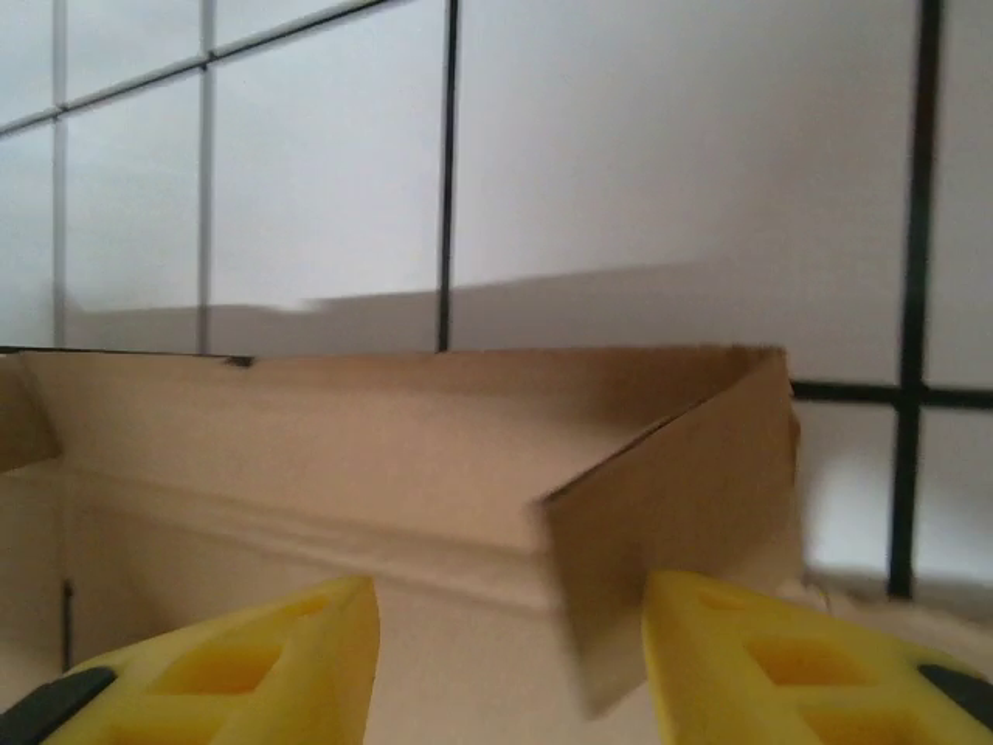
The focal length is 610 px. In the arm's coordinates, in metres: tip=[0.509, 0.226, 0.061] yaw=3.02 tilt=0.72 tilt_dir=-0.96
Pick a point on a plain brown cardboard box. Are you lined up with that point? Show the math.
Plain brown cardboard box: at (202, 488)
Going straight down, the gripper lands at: (618, 544)
Error right in the picture ≈ -0.148 m
Error up in the picture ≈ 0.005 m
Picture right, in the arm's axes = (cos(yaw), sin(yaw)) = (cos(3.02), sin(3.02)) = (-0.993, 0.121)
Picture up, in the arm's axes = (-sin(yaw), cos(yaw)) = (-0.121, -0.993)
Move = error right × picture right + error up × picture up = -0.148 × (-0.993, 0.121) + 0.005 × (-0.121, -0.993) = (0.146, -0.023) m
Target = tip + move = (0.509, 0.226) + (0.146, -0.023) = (0.655, 0.203) m
Length of the move = √(0.146² + (-0.023)²) = 0.148 m
Lined up (within 0.02 m)? 0.148 ≥ 0.02, so no
